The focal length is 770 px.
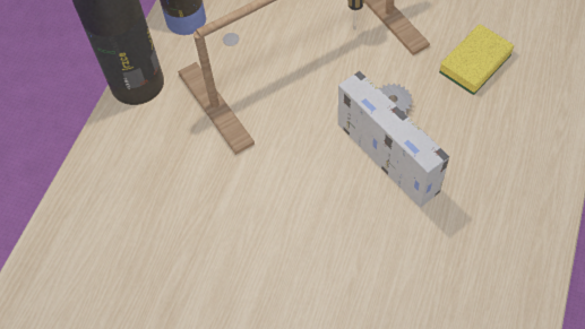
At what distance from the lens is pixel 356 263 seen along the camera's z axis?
0.947 metres

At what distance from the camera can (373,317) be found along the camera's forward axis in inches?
35.92

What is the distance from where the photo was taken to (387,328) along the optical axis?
2.968 feet

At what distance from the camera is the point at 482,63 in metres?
1.058

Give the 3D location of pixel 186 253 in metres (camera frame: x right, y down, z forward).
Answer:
(-0.132, 0.111, 0.964)

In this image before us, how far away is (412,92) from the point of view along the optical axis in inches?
42.11

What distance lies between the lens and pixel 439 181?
0.953 metres

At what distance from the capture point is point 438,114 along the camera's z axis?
104.9 centimetres

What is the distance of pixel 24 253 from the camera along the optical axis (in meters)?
0.974

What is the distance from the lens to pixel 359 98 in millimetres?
954
